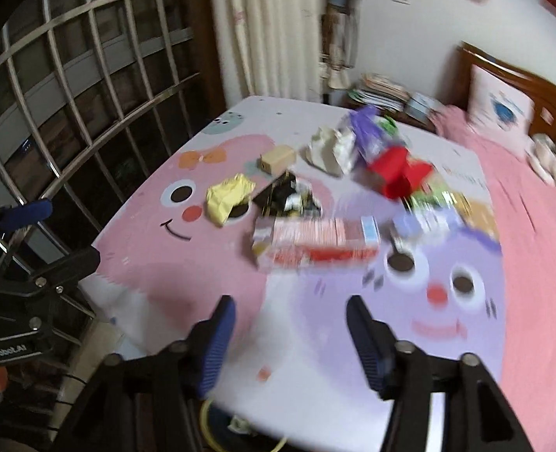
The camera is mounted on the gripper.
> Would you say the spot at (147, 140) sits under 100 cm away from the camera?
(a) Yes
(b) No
(a) Yes
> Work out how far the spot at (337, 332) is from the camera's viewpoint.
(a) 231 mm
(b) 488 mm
(a) 231 mm
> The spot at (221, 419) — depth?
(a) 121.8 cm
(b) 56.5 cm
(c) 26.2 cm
(b) 56.5 cm
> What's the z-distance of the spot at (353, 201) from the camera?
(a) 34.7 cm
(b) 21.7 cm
(a) 34.7 cm
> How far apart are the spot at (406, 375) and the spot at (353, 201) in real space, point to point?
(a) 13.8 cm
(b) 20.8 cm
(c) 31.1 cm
(c) 31.1 cm
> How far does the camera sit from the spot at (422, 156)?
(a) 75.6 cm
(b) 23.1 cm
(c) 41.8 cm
(c) 41.8 cm
